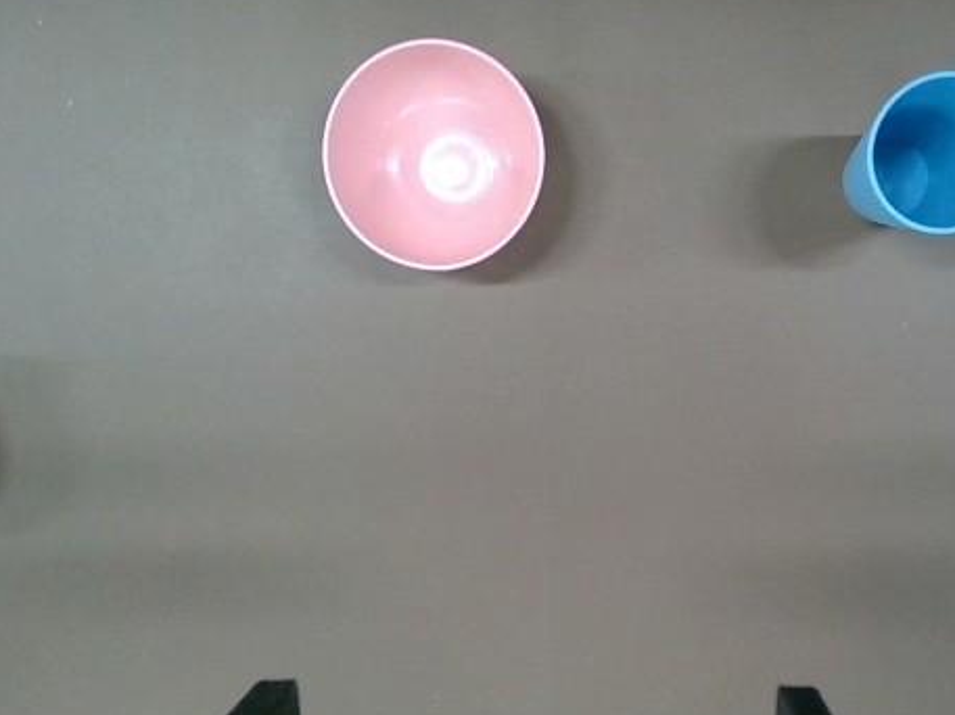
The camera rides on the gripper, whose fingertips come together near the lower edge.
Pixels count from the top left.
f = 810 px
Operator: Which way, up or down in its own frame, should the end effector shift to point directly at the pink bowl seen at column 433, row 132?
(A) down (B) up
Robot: (B)
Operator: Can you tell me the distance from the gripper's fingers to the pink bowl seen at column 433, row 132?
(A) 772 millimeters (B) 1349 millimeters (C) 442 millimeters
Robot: (C)
